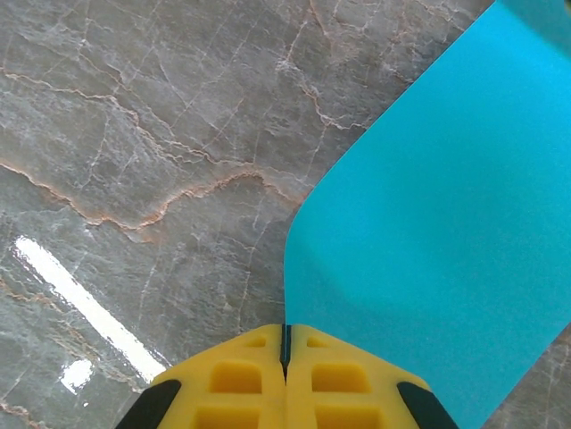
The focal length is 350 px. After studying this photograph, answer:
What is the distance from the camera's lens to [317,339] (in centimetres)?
8.1

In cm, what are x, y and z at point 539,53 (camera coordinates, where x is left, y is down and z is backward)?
(-9.6, -6.1, -13.3)

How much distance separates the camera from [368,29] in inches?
5.20

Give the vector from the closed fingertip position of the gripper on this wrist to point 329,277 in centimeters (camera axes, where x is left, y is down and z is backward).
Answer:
(-1.3, -1.3, -2.6)

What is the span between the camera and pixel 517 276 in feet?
0.411

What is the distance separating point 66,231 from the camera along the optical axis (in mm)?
115

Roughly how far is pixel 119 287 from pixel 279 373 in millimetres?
72

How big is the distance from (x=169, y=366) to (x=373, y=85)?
4.80 inches

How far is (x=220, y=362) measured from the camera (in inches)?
2.78

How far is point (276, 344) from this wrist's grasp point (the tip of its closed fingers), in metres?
0.016

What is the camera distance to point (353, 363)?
70mm

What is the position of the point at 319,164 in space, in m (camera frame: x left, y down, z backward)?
(-0.011, -0.017, -0.125)

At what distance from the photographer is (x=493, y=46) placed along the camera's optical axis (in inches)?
5.22

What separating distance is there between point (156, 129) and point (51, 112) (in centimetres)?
3.6

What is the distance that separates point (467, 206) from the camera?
0.125 m

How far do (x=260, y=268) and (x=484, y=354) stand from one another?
0.278 ft

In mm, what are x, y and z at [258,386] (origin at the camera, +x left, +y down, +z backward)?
(6, 36, -72)

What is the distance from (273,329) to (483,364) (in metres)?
0.085

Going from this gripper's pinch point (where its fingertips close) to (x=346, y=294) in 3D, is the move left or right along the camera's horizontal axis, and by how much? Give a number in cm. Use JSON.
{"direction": "right", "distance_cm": 1.9}

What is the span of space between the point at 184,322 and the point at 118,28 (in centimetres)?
10.6

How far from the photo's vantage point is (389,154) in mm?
125

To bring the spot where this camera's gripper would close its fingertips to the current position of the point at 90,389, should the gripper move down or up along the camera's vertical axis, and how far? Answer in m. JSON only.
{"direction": "down", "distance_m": 0.022}
